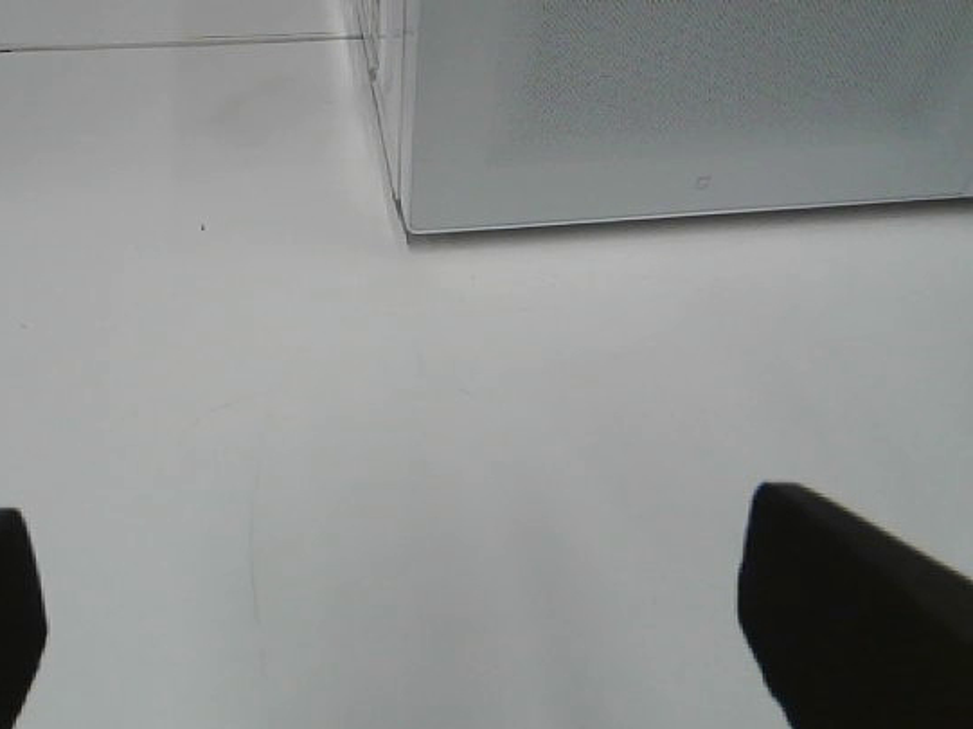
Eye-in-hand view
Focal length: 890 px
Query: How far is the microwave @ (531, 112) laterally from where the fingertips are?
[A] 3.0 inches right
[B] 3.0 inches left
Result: A
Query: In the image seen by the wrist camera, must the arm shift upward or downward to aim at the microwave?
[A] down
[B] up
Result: B
